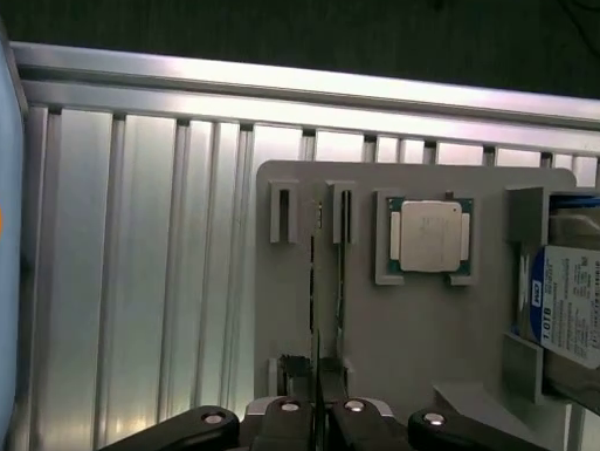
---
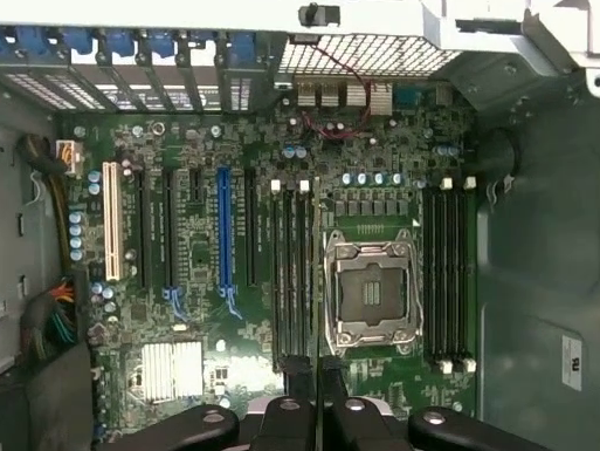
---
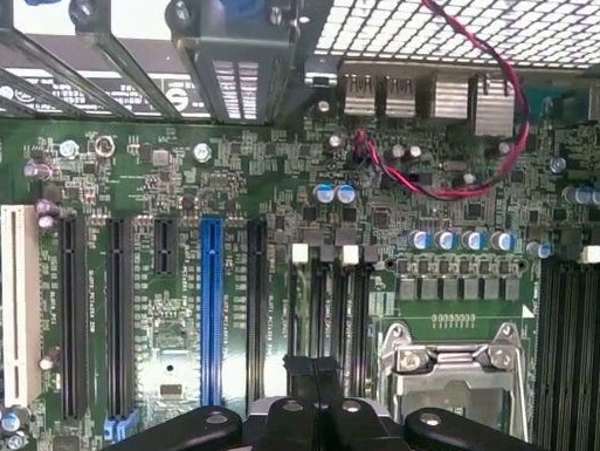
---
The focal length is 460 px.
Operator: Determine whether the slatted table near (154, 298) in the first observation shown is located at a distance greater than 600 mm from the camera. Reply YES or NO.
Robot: NO
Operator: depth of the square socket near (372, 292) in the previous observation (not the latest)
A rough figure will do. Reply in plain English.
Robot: The estimated depth of the square socket near (372, 292) in the previous observation (not the latest) from the camera is 371 mm.
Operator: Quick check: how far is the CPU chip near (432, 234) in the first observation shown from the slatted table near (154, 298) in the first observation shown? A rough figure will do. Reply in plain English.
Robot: The estimated distance from the slatted table near (154, 298) in the first observation shown to the CPU chip near (432, 234) in the first observation shown is 177 mm.
